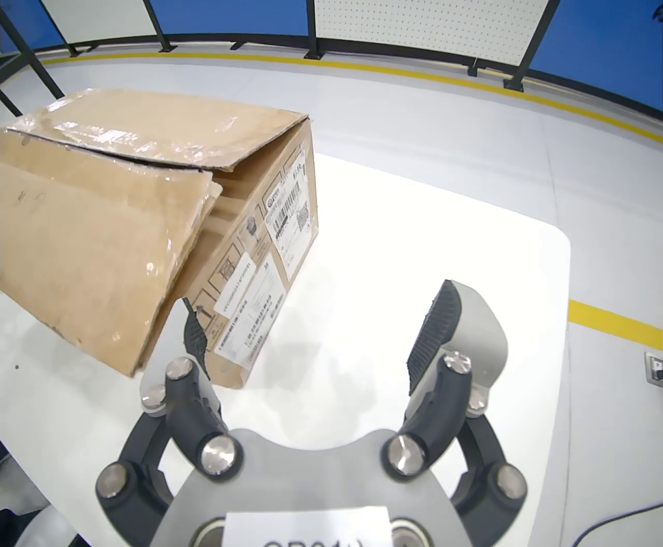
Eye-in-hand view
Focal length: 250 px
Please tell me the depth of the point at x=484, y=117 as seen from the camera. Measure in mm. About 1477 millimetres from the camera.
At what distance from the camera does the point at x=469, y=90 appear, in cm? Maybe 162.5 centimetres.
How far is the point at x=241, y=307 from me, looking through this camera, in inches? I'd estimate 8.7 inches.
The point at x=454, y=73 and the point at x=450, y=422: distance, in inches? It comes to 93.6 inches.
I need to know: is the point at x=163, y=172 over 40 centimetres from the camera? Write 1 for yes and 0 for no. 0
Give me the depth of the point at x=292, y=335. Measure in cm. It's roughly 29.6 centimetres from the lens.
